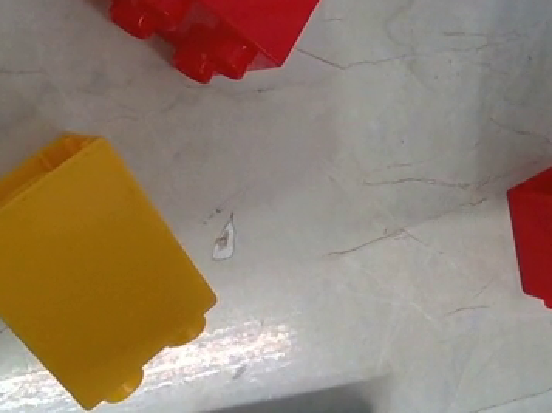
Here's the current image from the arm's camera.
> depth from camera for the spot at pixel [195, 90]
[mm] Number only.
141
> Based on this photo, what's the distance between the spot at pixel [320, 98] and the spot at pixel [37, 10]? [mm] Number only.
71
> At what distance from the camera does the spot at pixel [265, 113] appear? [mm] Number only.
151
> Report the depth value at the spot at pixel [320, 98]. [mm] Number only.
159
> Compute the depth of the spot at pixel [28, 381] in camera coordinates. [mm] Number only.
130
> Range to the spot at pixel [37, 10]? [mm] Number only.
122
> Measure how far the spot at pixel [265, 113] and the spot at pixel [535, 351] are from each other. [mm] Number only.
138
